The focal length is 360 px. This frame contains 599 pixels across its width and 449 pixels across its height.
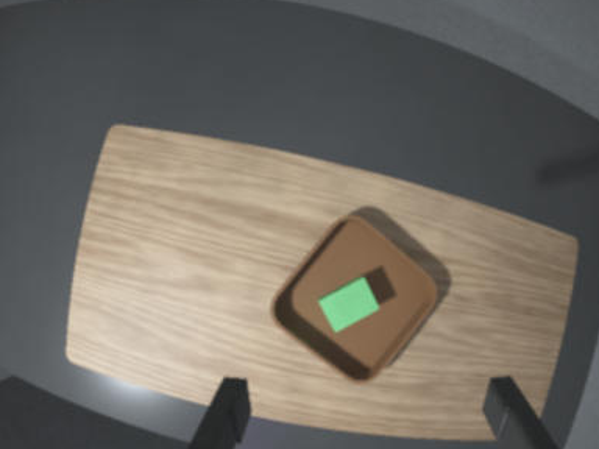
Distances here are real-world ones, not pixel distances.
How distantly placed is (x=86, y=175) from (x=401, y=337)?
1.321ft

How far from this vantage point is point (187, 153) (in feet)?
1.233

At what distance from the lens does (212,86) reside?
386 millimetres

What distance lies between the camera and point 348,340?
35.4 centimetres

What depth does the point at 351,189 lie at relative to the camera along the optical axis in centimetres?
37.4

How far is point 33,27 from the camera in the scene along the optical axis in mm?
398

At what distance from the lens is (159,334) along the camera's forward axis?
354 millimetres

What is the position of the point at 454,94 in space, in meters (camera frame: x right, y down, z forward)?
(0.186, -0.166, 0.392)

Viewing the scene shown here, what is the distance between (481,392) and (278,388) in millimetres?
242

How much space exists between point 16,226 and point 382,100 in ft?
1.588

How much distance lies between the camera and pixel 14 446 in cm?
50.1

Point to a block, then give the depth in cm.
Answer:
[348, 303], 33.2 cm

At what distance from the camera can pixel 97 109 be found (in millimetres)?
382

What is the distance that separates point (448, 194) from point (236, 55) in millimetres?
296

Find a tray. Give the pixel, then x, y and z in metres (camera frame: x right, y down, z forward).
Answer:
[339, 268], at (0.041, 0.046, 0.362)

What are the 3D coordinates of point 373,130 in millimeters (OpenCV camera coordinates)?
(81, -107, 383)
